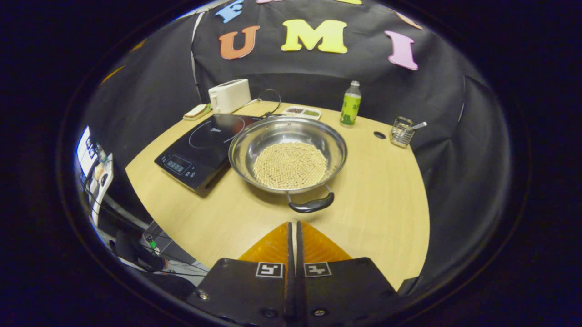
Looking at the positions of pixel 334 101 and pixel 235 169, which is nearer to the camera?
pixel 235 169

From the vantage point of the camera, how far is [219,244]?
0.221 meters

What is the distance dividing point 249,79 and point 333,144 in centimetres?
76.9

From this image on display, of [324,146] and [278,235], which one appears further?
[324,146]

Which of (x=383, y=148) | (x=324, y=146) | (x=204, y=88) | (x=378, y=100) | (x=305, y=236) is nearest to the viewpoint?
(x=305, y=236)

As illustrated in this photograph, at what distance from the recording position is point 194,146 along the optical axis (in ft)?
1.213

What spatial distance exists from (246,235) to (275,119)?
1.165ft

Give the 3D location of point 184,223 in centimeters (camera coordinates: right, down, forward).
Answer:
(-24.7, 14.8, 24.2)

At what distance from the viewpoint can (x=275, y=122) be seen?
0.416 meters

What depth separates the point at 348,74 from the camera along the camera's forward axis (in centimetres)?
56.7

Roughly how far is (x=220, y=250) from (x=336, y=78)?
35.27 inches

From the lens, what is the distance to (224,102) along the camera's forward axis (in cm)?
57.0

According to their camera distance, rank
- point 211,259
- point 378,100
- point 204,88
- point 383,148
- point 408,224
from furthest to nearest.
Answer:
point 204,88 → point 378,100 → point 383,148 → point 408,224 → point 211,259

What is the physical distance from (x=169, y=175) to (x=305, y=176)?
423 millimetres

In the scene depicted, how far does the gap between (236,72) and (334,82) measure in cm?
62.7

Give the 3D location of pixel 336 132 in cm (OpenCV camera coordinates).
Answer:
(11.6, -10.1, 35.9)

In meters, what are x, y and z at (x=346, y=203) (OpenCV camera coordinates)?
(0.119, 0.090, 0.296)

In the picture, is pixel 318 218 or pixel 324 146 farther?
pixel 324 146

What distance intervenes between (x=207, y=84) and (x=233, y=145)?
3.221 ft

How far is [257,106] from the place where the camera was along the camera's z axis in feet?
2.274

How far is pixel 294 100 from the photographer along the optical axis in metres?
0.783

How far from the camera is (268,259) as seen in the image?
78 millimetres

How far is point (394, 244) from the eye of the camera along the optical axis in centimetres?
20.5
